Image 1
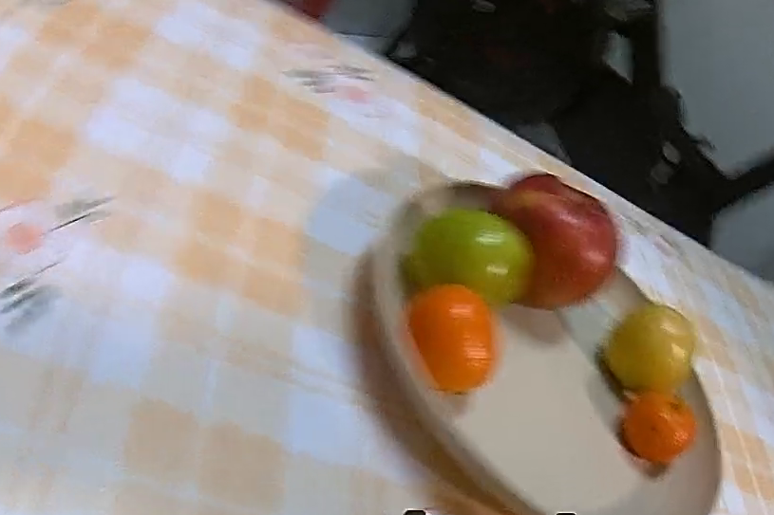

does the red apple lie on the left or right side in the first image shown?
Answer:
right
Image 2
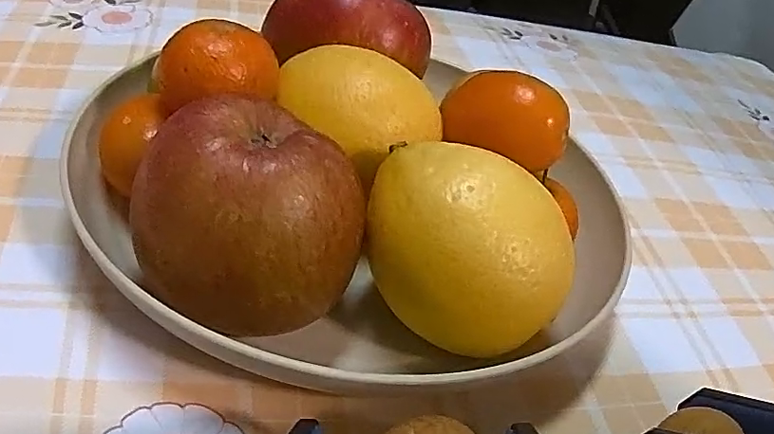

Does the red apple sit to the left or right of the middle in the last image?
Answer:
left
